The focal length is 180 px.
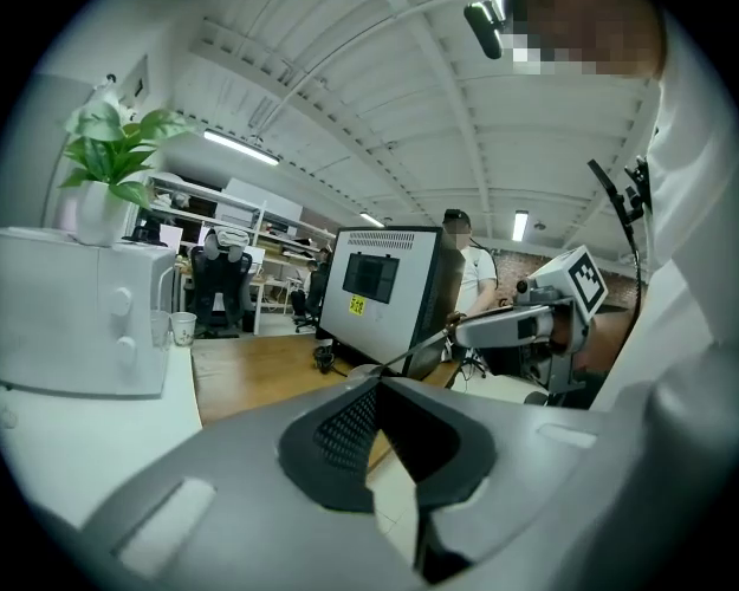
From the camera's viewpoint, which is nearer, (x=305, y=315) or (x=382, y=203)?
(x=305, y=315)

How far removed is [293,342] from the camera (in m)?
0.682

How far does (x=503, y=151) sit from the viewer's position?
1.506 meters

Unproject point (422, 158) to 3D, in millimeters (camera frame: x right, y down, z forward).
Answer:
(763, -1984, 2165)

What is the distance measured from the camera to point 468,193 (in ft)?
8.541

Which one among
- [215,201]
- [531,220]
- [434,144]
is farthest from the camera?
[531,220]

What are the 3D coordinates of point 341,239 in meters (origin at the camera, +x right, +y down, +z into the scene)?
(-0.109, -0.216, 0.667)

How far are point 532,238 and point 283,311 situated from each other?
561.7 centimetres

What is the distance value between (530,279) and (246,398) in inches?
22.15

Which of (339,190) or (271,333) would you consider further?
(339,190)

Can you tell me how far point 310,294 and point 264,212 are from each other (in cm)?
164.5

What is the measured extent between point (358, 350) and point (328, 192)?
3968mm

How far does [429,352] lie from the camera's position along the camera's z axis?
568 mm

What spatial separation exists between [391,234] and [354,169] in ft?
10.044

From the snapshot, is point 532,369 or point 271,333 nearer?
point 532,369

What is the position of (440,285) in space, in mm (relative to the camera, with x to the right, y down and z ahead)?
(201, -29, 486)

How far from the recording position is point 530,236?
310.5 cm

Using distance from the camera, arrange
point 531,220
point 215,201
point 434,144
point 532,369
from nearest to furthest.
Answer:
1. point 532,369
2. point 434,144
3. point 215,201
4. point 531,220

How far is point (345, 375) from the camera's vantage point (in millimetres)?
542

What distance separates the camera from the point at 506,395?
1858 mm

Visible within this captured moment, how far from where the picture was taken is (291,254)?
314.8cm

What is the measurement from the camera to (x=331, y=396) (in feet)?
0.258

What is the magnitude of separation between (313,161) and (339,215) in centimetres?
177.9
